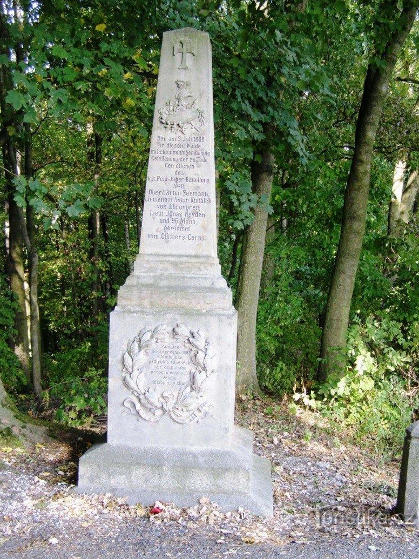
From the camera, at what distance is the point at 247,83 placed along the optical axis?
21.9 feet

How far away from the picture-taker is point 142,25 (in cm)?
628

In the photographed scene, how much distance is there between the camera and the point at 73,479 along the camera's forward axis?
175 inches

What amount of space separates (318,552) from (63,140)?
12.2m

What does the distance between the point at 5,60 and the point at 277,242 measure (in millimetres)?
6257

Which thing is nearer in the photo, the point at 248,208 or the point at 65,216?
the point at 248,208

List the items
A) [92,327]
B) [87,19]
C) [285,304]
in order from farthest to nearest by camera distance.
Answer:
[92,327] → [285,304] → [87,19]

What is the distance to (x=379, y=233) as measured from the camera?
1108 centimetres

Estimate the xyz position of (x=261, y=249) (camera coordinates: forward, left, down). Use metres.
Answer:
(7.99, -0.83, -0.47)

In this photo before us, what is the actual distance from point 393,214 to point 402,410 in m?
6.22

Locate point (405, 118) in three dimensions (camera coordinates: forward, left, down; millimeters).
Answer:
(9562, -3768, -3100)

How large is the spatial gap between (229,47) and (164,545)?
241 inches

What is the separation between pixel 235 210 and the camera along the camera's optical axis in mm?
7846

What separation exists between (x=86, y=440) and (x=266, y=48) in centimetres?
535

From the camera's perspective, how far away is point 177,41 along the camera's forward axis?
4.48m

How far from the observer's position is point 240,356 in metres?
7.96

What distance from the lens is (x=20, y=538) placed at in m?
3.50

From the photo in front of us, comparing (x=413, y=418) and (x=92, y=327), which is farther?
(x=92, y=327)

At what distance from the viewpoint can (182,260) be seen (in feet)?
14.2

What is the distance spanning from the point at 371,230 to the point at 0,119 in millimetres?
7095

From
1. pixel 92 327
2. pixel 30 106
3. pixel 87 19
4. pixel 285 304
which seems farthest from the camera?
pixel 92 327

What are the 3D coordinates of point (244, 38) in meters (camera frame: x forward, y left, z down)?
(5.66, -0.40, -2.74)
